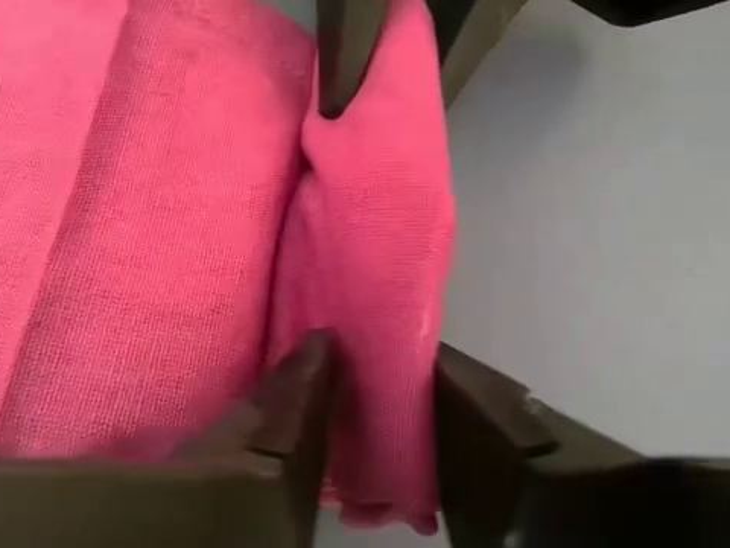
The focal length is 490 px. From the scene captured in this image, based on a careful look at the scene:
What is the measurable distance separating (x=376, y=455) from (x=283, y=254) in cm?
5.3

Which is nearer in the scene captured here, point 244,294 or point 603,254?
point 244,294

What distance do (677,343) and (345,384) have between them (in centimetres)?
11.7

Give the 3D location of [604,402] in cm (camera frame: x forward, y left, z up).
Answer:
(14.0, -6.5, -3.5)

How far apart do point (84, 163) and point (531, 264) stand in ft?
0.39

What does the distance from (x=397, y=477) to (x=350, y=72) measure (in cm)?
8.9

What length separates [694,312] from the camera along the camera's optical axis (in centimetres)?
16.5

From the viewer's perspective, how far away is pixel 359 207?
0.335 feet

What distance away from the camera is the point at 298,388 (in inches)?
2.95

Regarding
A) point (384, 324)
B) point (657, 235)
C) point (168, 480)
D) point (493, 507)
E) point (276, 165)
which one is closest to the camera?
point (168, 480)

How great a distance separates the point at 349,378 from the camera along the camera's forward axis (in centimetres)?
9.6

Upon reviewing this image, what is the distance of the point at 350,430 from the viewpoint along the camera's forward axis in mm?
94

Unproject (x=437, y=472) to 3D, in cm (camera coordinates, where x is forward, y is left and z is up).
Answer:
(8.8, -1.3, -3.5)

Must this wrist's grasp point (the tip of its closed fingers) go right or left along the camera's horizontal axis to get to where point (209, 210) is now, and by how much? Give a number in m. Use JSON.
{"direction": "left", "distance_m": 0.037}

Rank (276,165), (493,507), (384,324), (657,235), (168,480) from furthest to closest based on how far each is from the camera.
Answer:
(657,235) → (276,165) → (384,324) → (493,507) → (168,480)

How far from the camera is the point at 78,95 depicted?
0.362ft

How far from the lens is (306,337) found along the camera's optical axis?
0.333ft

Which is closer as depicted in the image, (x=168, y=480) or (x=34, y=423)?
(x=168, y=480)

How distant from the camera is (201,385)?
101 millimetres

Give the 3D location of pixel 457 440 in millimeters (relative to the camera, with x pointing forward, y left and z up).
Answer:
(79, -14, -26)

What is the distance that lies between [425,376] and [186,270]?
0.06 metres

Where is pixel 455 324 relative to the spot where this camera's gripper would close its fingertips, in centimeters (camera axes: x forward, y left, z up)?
(1.8, -2.2, 0.8)

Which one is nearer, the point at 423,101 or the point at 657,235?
the point at 423,101

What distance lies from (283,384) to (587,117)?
151 mm

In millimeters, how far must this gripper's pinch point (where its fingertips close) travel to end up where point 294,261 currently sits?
31

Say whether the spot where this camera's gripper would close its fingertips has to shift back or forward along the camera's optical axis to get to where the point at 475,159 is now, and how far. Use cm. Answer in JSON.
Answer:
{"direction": "forward", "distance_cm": 4.1}

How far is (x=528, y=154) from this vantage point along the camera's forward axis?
0.16 m
